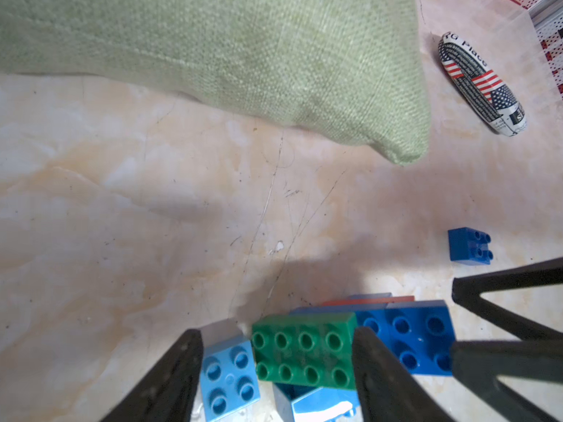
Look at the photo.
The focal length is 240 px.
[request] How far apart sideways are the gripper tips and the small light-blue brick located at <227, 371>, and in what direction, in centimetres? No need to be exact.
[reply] 3 cm left
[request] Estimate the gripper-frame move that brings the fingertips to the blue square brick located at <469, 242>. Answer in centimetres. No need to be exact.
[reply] 19 cm right, 5 cm down and 14 cm forward
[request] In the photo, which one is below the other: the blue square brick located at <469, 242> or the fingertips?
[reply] The fingertips
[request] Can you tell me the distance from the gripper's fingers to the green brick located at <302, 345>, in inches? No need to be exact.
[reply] About 2 in
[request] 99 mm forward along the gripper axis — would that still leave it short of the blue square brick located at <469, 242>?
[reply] Yes
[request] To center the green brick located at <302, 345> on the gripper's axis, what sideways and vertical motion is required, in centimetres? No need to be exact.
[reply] 1 cm right and 4 cm down
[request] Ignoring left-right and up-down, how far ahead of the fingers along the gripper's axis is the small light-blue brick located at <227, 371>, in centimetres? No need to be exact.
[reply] About 2 cm
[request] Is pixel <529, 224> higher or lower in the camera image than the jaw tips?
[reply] Higher
